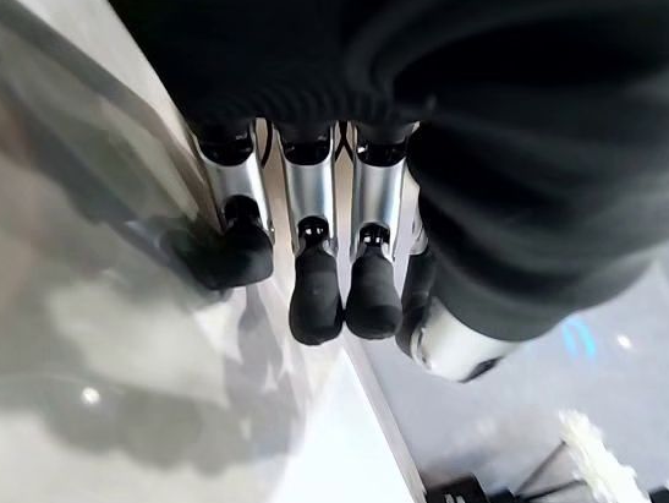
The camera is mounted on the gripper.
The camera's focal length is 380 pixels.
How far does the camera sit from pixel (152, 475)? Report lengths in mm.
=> 64
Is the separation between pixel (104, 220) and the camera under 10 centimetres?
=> Yep
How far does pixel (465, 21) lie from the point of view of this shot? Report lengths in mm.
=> 43
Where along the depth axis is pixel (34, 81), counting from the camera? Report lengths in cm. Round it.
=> 8
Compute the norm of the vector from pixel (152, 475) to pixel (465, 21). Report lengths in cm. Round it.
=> 8
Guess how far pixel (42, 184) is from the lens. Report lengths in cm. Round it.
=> 7
